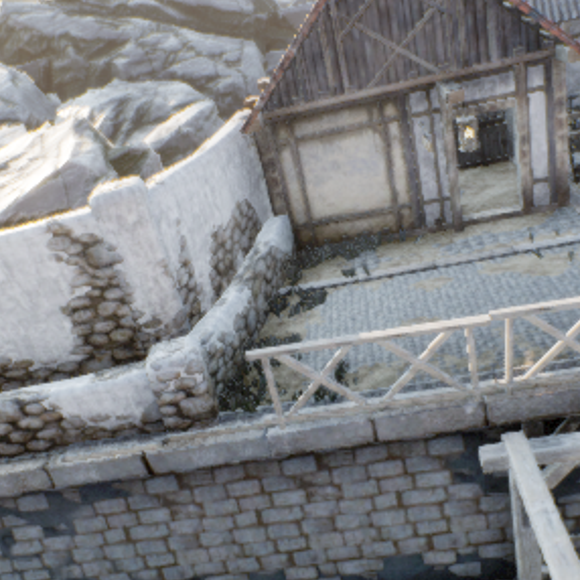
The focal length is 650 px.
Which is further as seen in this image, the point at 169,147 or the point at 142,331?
the point at 169,147

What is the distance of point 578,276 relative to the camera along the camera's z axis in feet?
34.4

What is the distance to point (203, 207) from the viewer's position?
10.8 m

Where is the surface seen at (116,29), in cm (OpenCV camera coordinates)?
(-738, -1105, 2819)

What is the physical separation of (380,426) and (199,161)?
536 cm

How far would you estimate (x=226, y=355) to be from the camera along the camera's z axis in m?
9.71

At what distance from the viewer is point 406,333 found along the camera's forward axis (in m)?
7.78

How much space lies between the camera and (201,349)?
29.2 feet

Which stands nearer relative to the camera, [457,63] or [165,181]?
[165,181]

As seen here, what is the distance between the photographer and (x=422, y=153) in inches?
509

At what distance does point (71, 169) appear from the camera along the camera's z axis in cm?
1341

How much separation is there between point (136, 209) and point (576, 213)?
8712mm

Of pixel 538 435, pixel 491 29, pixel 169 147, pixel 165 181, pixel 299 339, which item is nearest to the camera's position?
pixel 538 435

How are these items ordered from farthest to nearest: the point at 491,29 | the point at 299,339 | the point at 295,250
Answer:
the point at 295,250, the point at 491,29, the point at 299,339

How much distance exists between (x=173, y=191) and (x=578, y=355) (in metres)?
6.15

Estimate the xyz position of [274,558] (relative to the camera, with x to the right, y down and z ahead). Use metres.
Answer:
(-0.22, 3.92, 9.28)

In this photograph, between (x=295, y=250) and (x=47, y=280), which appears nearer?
(x=47, y=280)

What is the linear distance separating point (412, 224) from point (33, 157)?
8457 mm

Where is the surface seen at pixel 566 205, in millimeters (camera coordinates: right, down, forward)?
(5610, -1679, 13229)

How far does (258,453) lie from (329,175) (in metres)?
6.56

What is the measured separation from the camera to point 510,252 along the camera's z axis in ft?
38.6

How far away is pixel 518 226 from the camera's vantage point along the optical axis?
1290cm

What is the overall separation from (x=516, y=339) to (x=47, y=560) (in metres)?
7.69
